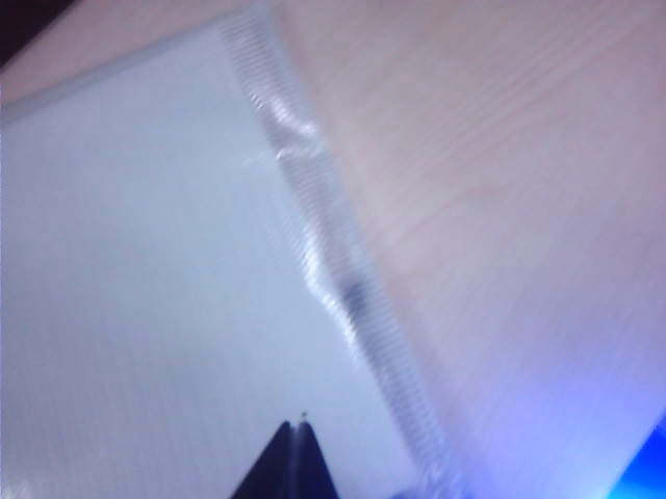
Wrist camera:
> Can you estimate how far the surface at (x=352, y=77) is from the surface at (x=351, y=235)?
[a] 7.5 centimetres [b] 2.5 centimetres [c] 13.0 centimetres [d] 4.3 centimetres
[a]
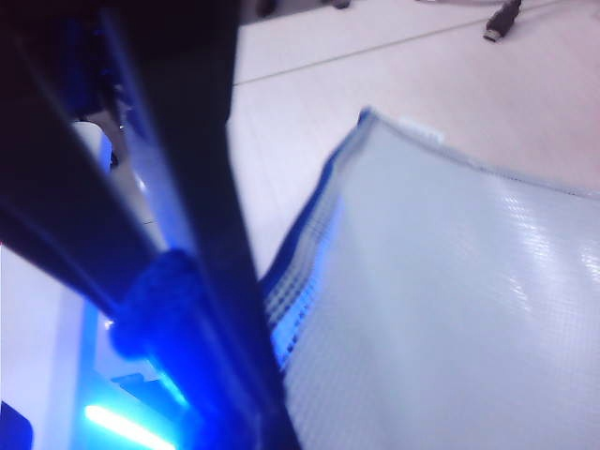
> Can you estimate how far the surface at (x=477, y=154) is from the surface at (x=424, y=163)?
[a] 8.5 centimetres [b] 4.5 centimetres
[b]
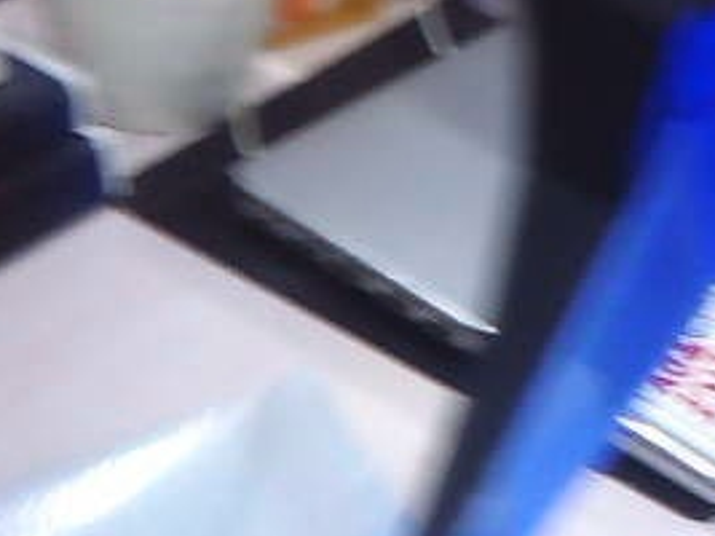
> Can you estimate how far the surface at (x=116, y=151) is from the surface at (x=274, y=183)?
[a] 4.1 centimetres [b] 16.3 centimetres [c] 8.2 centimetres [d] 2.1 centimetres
[c]
